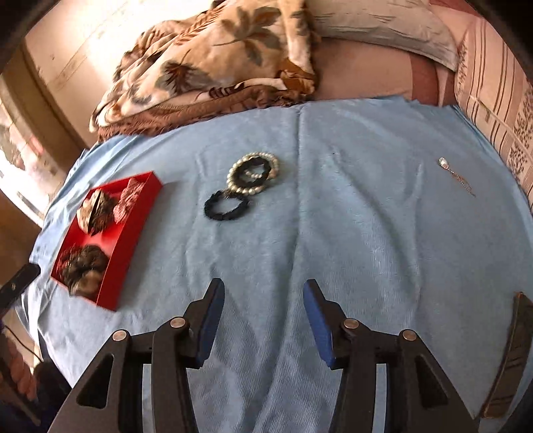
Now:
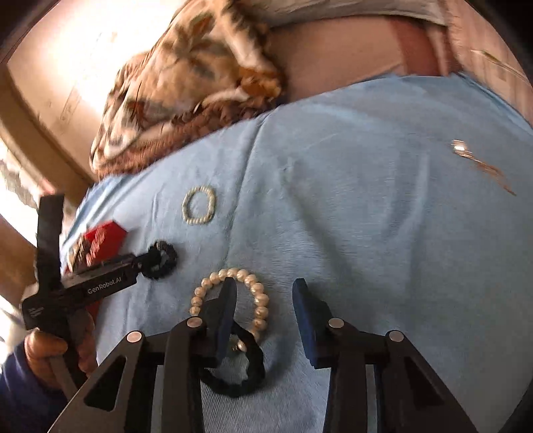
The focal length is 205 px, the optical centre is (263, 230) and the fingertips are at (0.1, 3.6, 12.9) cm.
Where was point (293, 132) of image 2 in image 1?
[332, 127]
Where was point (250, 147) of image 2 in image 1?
[296, 130]
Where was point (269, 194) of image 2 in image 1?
[324, 168]
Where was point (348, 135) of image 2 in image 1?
[373, 139]
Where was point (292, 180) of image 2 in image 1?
[341, 162]
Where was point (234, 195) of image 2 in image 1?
[294, 165]
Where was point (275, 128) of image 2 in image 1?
[316, 121]
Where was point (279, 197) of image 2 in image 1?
[335, 171]
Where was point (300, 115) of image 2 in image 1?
[334, 114]
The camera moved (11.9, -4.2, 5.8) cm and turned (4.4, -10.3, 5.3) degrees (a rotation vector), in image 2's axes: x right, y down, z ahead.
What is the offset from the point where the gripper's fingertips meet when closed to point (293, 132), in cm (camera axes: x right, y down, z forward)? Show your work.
Match in image 1: (332, 127)
Lens distortion: too large to triangulate
Depth by eye ≈ 24.1 cm
Right of the camera ≈ 4.0 cm
Down from the camera ≈ -12.7 cm
Offset = (right, down, depth) - fingertips = (4.0, -12.7, 24.1) - (0.1, 3.6, 12.9) = (3.9, -16.3, 11.2) cm
Between the fingers? no
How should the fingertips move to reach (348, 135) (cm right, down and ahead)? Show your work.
Match in image 1: (373, 139)
Lens distortion: too large to triangulate
Depth by eye ≈ 18.9 cm
Right of the camera ≈ 9.2 cm
Down from the camera ≈ -10.1 cm
Offset = (right, down, depth) - fingertips = (9.2, -10.1, 18.9) - (0.1, 3.6, 12.9) = (9.1, -13.7, 6.0) cm
Between the fingers? no
